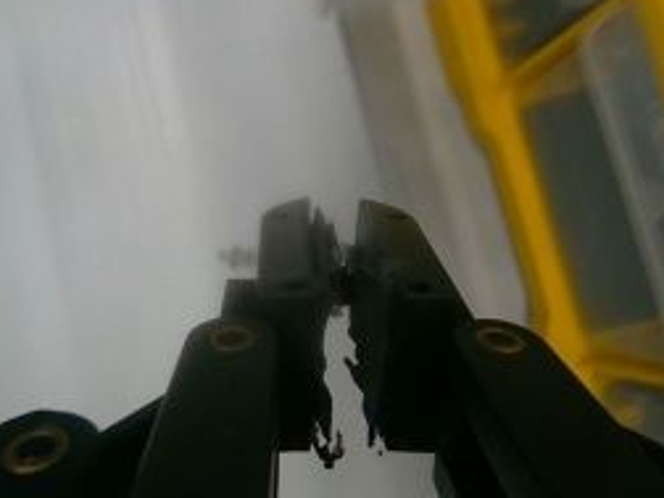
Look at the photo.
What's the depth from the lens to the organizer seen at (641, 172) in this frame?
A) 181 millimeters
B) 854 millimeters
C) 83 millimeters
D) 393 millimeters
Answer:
A
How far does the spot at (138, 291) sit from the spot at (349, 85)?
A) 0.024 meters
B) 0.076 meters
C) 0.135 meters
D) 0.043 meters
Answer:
C
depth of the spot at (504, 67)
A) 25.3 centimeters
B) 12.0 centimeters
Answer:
A
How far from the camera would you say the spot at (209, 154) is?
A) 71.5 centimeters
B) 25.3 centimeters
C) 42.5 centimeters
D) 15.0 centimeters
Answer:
B
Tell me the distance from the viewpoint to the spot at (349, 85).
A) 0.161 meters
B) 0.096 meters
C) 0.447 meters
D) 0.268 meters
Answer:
D
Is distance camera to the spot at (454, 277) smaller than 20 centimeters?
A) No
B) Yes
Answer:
A
